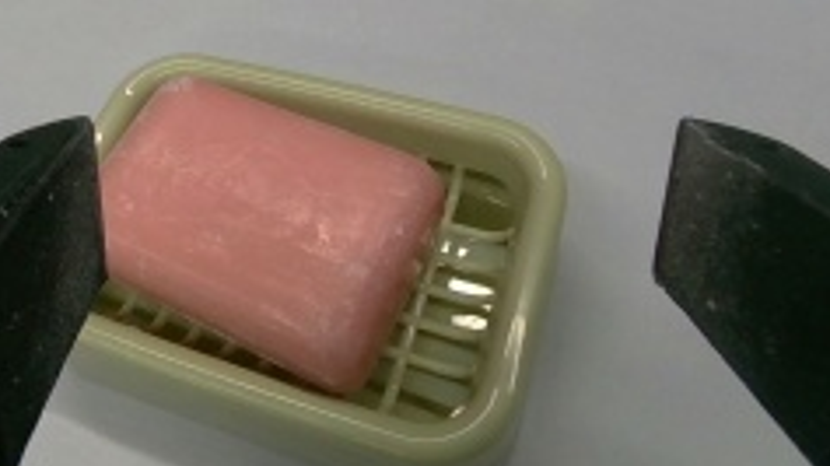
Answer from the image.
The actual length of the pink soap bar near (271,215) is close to 8 centimeters.
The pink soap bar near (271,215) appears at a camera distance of 17 centimeters.
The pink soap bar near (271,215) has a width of 5 centimeters.
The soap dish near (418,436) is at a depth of 15 centimeters.
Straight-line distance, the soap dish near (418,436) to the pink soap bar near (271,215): 5 centimeters.
